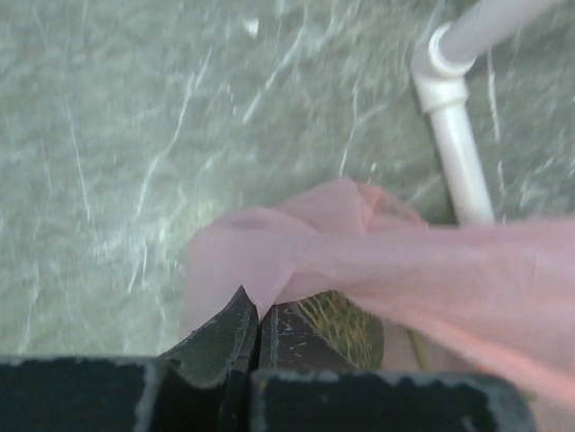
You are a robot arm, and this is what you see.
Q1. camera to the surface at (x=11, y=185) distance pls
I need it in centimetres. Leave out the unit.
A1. 31.9

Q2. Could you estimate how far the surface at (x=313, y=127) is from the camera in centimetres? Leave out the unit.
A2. 33.8

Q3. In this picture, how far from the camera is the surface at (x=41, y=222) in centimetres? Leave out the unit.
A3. 32.1

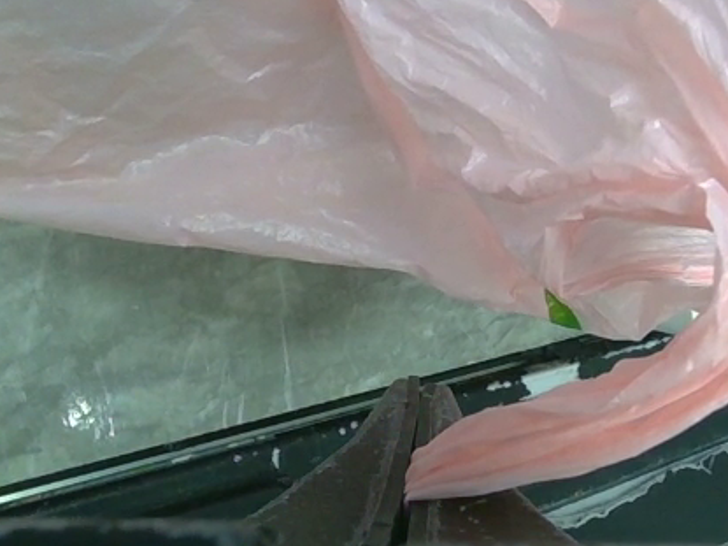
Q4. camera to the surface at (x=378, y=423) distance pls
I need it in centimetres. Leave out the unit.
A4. 11.7

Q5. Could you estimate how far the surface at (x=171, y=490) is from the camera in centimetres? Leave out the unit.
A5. 25.0

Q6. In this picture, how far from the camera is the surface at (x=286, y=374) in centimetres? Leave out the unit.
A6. 26.7

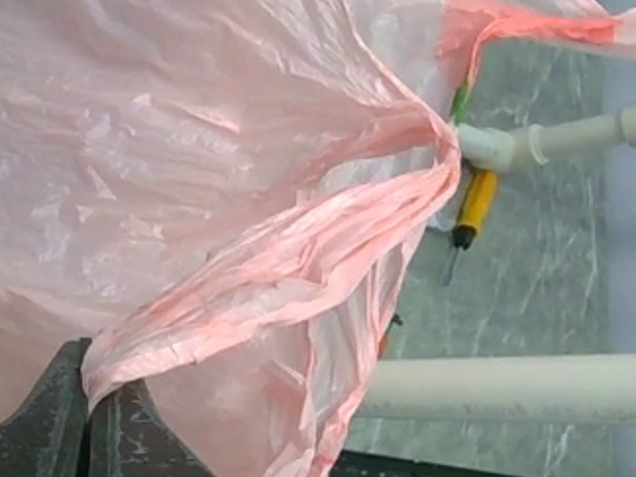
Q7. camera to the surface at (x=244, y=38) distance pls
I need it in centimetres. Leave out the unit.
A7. 24.1

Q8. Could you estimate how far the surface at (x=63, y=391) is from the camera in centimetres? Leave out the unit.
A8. 10.8

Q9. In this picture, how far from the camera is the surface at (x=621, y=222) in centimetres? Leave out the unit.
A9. 99.1

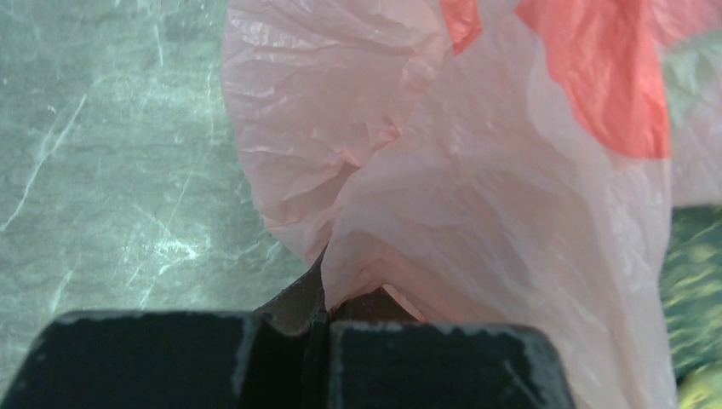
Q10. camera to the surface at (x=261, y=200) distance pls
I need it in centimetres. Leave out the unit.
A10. 22.4

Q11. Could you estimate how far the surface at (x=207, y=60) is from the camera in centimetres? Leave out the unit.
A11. 20.5

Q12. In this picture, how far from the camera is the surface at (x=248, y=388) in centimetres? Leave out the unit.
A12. 3.4

